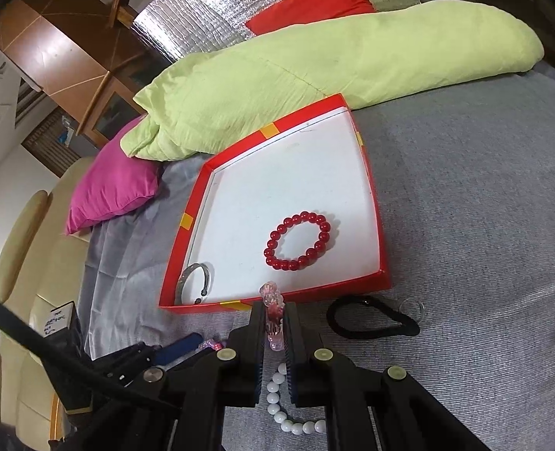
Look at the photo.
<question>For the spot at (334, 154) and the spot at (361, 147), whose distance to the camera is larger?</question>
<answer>spot at (334, 154)</answer>
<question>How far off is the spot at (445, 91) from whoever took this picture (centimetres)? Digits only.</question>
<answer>22.2</answer>
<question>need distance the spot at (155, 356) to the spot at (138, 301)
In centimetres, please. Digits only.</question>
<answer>20.8</answer>
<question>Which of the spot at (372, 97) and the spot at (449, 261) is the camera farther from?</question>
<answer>spot at (372, 97)</answer>
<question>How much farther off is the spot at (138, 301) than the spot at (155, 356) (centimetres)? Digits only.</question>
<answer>16.6</answer>
